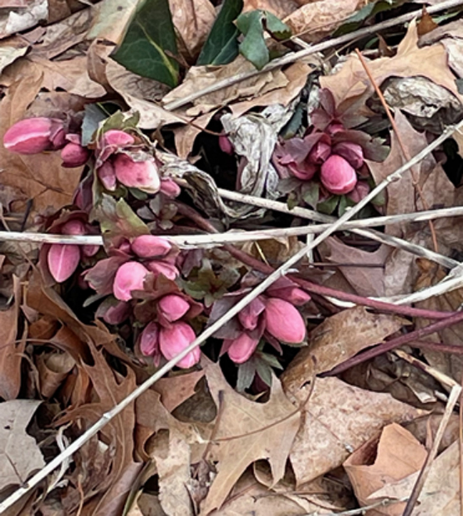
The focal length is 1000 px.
### Determine the physical width of the small green leaflet @ (256, 35).
0.032 m

### The reddish plant stem @ (310, 284) width?
0.006 m

### How wide does the hellebore plant @ (326, 158) measure?
0.057 m

### Whats the length of the cluster of pink buds @ (107, 154)
0.096 m

### Determine the distance from the hellebore plant @ (326, 158) to the reddish plant stem @ (310, 284).
0.073 m

